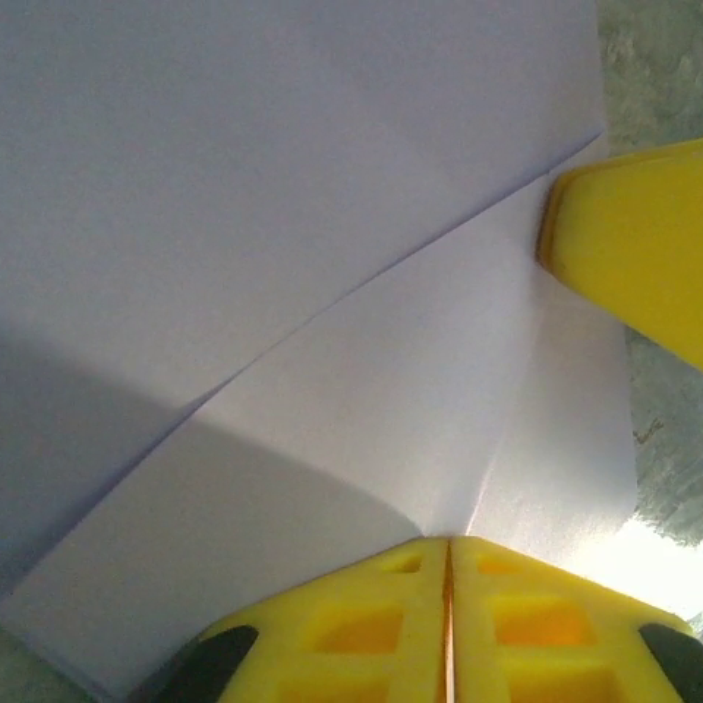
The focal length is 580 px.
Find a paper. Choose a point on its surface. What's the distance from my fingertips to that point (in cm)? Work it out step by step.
Where the fingertips would meet: at (444, 568), depth ≈ 9.3 cm
Paper: at (450, 402), depth ≈ 8.5 cm
Forward = object depth - fingertip depth = 8.5 - 9.3 = -0.8 cm
Right of the fingertips ≈ 0.1 cm
Down from the fingertips ≈ -2.8 cm
Total distance = √(forward² + right² + down²) = √((-0.8)² + 0.1² + (-2.8)²) = 2.9 cm
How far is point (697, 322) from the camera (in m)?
0.07
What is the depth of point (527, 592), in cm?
7.0
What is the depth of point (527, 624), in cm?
7.1
